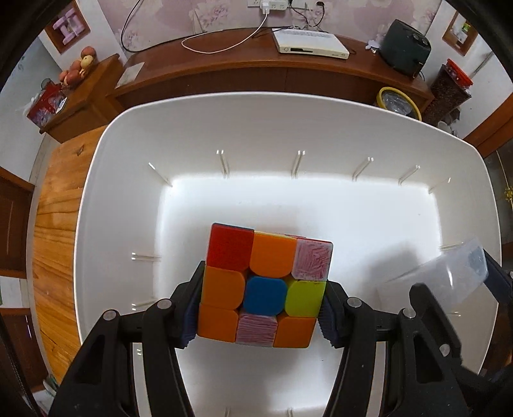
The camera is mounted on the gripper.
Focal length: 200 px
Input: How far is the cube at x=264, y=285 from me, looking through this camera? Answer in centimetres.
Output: approximately 8.0 cm
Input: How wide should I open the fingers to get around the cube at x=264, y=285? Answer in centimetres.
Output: approximately 1.8 cm
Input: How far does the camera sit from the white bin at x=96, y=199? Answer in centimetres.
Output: approximately 8.2 cm
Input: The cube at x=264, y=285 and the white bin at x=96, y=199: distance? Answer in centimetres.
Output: approximately 10.0 cm
